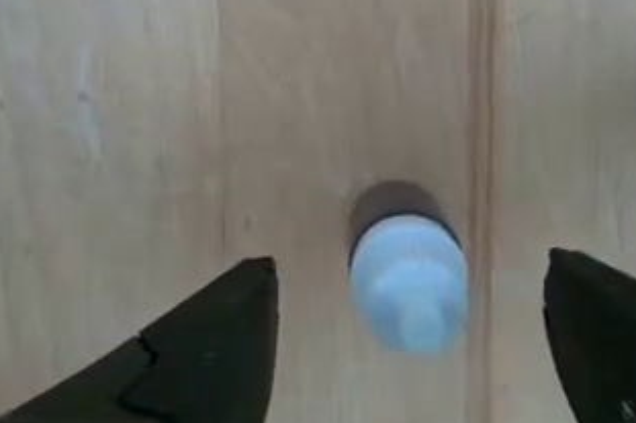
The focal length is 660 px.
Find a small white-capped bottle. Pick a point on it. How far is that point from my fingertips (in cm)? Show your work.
Where the fingertips would meet: at (406, 270), depth: about 11.0 cm
Small white-capped bottle: at (410, 260), depth: about 9.1 cm
Forward = object depth - fingertip depth = 9.1 - 11.0 = -1.9 cm
Right of the fingertips: about -0.1 cm
Down from the fingertips: about -0.4 cm
Straight-line distance = sqrt(forward^2 + right^2 + down^2) = sqrt((-1.9)^2 + (-0.1)^2 + (-0.4)^2) = 1.9 cm
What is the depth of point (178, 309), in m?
0.08
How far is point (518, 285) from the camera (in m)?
0.13
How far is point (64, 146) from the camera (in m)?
0.12
